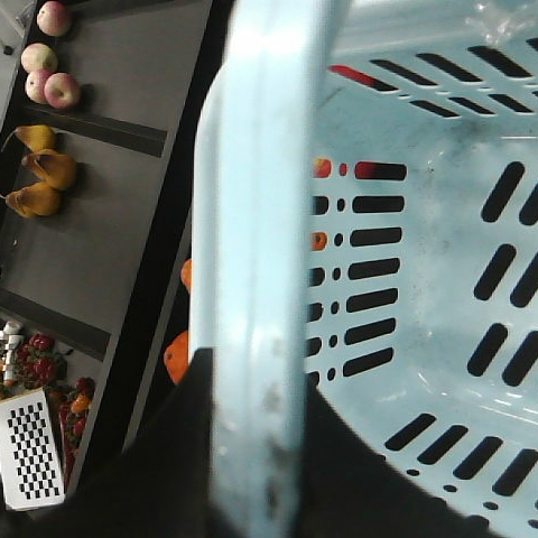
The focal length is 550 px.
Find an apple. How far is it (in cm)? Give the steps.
Position in the image: (62, 92)
Edges: (53, 74), (70, 107)
Size in pixels = sqrt((70 - 53)^2 + (107 - 74)^2) = 37 px
Physical size: about 7.7 cm
Distance from the camera = focal length * physical size / size in pixels = 550 * 7.7 / 37 = 114.5 cm
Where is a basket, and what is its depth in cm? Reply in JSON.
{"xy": [451, 314], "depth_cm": 29.7}
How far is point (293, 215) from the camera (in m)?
0.082
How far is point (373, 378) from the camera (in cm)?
29.4
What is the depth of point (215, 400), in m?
0.085
